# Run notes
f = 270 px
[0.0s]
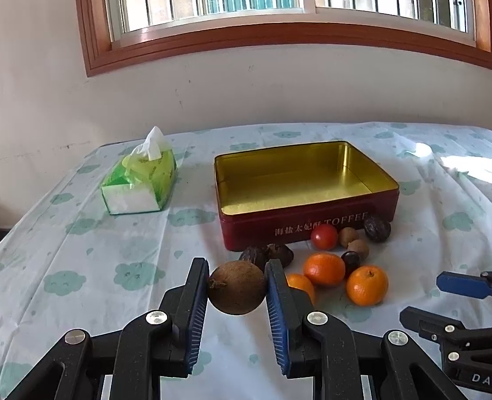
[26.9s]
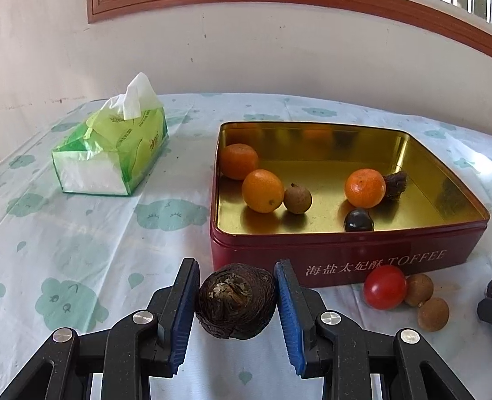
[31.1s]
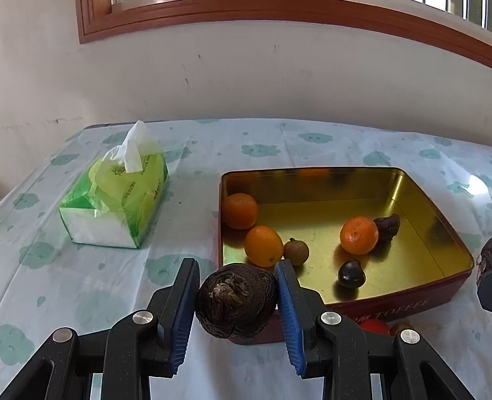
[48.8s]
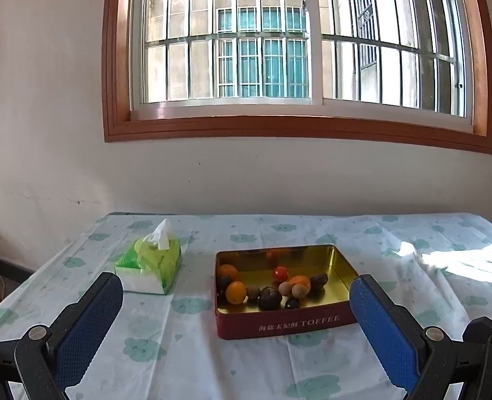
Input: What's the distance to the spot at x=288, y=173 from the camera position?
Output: Approximately 87.4 centimeters
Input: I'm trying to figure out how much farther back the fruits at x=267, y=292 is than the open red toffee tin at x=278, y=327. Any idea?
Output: Approximately 7.1 centimeters
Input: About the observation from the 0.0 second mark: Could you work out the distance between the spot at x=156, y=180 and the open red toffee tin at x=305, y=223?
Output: Approximately 22.5 centimeters
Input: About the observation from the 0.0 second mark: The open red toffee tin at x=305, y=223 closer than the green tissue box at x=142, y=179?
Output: Yes
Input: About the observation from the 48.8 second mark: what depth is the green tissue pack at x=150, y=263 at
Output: Approximately 44.4 centimeters
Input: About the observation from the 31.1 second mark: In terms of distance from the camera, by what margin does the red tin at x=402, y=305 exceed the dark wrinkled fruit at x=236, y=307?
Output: Approximately 8.4 centimeters
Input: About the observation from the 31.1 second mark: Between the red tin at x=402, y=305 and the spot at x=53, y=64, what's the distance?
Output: Approximately 102.3 centimeters
